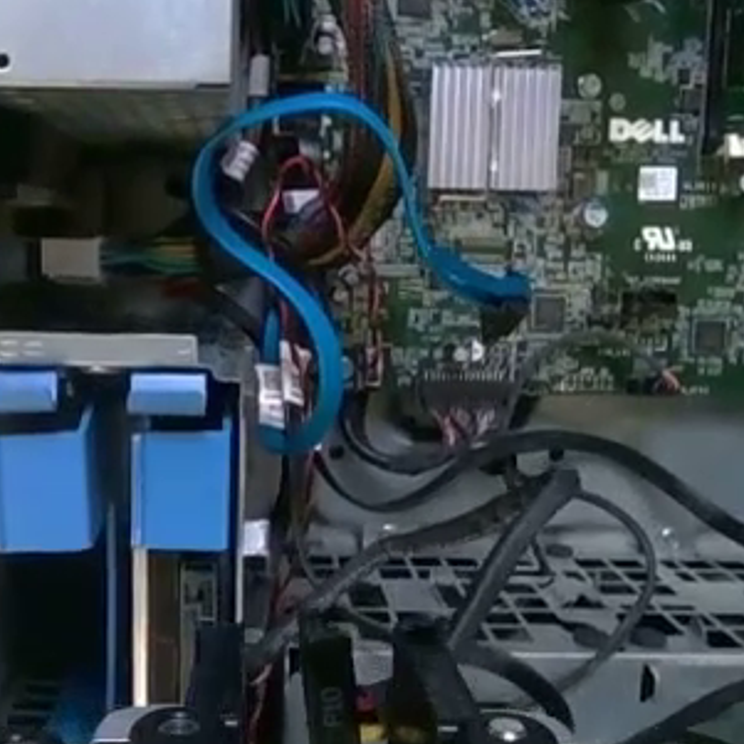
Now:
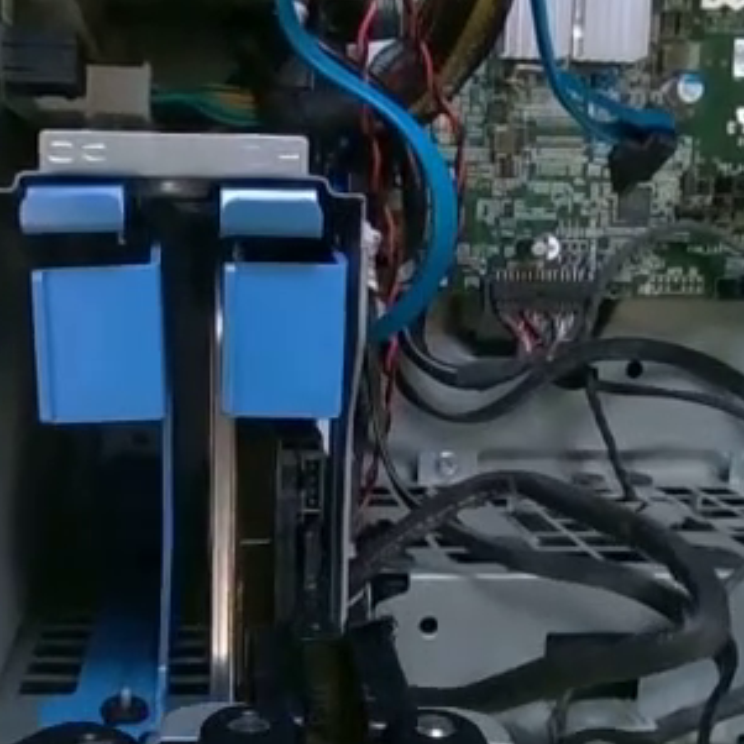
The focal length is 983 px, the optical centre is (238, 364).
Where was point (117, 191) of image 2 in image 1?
[51, 377]
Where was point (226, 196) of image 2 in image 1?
[134, 381]
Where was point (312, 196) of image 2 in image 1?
[201, 380]
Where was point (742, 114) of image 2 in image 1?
[647, 233]
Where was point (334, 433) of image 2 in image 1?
[223, 560]
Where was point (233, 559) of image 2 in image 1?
[147, 654]
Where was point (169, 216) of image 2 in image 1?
[96, 388]
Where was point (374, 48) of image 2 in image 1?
[301, 200]
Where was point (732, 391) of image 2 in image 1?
[643, 476]
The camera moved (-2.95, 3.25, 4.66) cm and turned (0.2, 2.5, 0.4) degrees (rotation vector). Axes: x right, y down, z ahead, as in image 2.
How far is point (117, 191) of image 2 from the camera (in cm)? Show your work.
Match in image 1: (51, 377)
Lens distortion: small
With the camera's turn undone = (51, 377) rotated by (-0.2, -2.5, -0.4) degrees = (6, 382)
Disparity in y = 382 − 191 = 191 px
Pixels from centre = 382 − 364 = 18 px
Depth = (focal length × move down − pixels from centre × move ahead) ÷ disparity = (983 × 3.25 − 18 × 4.66) ÷ 191 = (3194.75 − 83.88) ÷ 191 = 3110.87 ÷ 191 = 16.3 cm
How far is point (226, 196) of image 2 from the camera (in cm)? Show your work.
Match in image 1: (134, 381)
Lens distortion: small
With the camera's turn undone = (134, 381) rotated by (-0.2, -2.5, -0.4) degrees = (91, 385)
Disparity in y = 385 − 196 = 189 px
Pixels from centre = 385 − 364 = 21 px
Depth = (focal length × move down − pixels from centre × move ahead) ÷ disparity = (983 × 3.25 − 21 × 4.66) ÷ 189 = (3194.75 − 97.86) ÷ 189 = 3096.89 ÷ 189 = 16.4 cm
